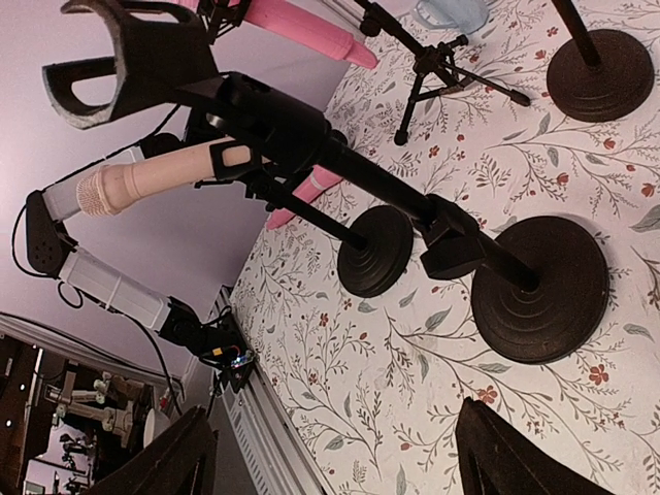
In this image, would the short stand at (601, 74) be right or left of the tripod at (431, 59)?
Right.

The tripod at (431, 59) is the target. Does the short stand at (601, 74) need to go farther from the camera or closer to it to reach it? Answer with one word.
Farther.

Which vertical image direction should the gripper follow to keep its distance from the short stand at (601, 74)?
Down.

